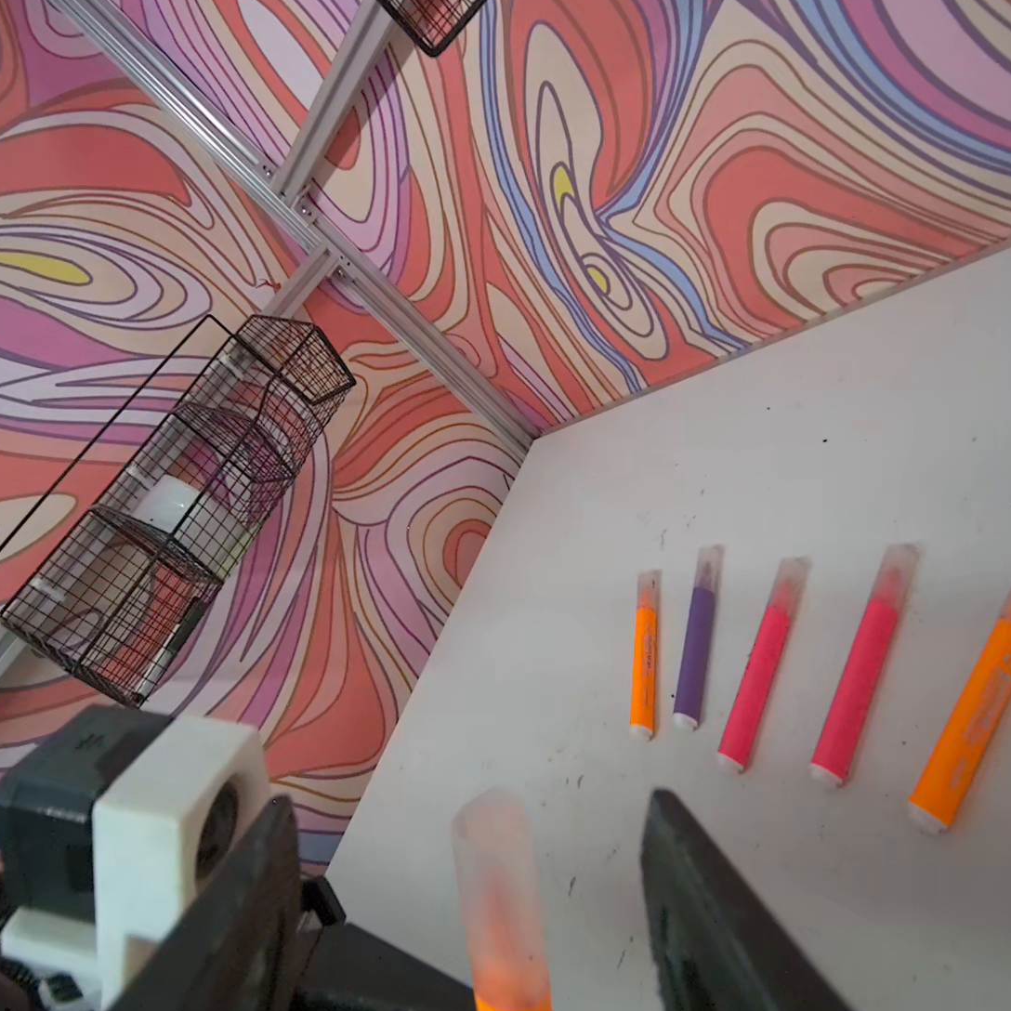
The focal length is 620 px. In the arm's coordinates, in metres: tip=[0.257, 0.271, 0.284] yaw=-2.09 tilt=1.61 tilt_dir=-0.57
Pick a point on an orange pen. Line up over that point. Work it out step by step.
Orange pen: pixel (944, 783)
Where the gripper would land: below the image
Offset right in the image ≈ 0.048 m
Offset up in the image ≈ 0.131 m
Image right, in the arm's axes = (cos(yaw), sin(yaw)) = (cos(-2.09), sin(-2.09)) = (-0.496, -0.868)
Image up, in the arm's axes = (-sin(yaw), cos(yaw)) = (0.868, -0.496)
Move = offset right · image right + offset up · image up = 0.048 · (-0.496, -0.868) + 0.131 · (0.868, -0.496) = (0.090, -0.107) m
Target = tip + move = (0.257, 0.271) + (0.090, -0.107) = (0.347, 0.164) m
Length of the move = √(0.090² + (-0.107)²) = 0.140 m
Lined up already (within 0.02 m)? 0.140 ≥ 0.02, so no
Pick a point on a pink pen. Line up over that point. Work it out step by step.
Pink pen: pixel (833, 756)
Where the gripper would land: below the image
Offset right in the image ≈ 0.015 m
Offset up in the image ≈ 0.169 m
Image right, in the arm's axes = (cos(yaw), sin(yaw)) = (cos(-2.09), sin(-2.09)) = (-0.496, -0.868)
Image up, in the arm's axes = (-sin(yaw), cos(yaw)) = (0.868, -0.496)
Move = offset right · image right + offset up · image up = 0.015 · (-0.496, -0.868) + 0.169 · (0.868, -0.496) = (0.139, -0.097) m
Target = tip + move = (0.257, 0.271) + (0.139, -0.097) = (0.396, 0.174) m
Length of the move = √(0.139² + (-0.097)²) = 0.169 m
Lined up already (within 0.02 m)? 0.169 ≥ 0.02, so no
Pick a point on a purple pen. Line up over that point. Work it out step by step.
Purple pen: pixel (696, 648)
Where the gripper would land: below the image
Offset right in the image ≈ -0.020 m
Offset up in the image ≈ 0.281 m
Image right, in the arm's axes = (cos(yaw), sin(yaw)) = (cos(-2.09), sin(-2.09)) = (-0.496, -0.868)
Image up, in the arm's axes = (-sin(yaw), cos(yaw)) = (0.868, -0.496)
Move = offset right · image right + offset up · image up = -0.020 · (-0.496, -0.868) + 0.281 · (0.868, -0.496) = (0.254, -0.122) m
Target = tip + move = (0.257, 0.271) + (0.254, -0.122) = (0.511, 0.149) m
Length of the move = √(0.254² + (-0.122)²) = 0.282 m
Lined up already (within 0.02 m)? 0.282 ≥ 0.02, so no
